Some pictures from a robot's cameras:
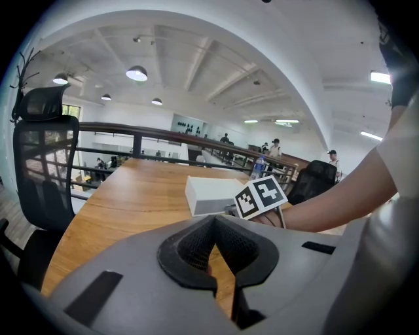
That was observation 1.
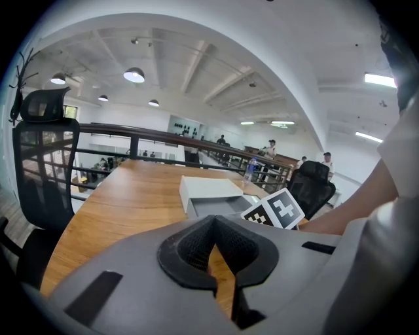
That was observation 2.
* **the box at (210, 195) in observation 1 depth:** 0.3 meters
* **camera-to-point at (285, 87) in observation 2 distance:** 1.1 meters
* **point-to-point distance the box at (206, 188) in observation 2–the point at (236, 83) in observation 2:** 4.6 meters
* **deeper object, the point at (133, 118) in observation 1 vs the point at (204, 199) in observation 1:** the point at (133, 118) in observation 1
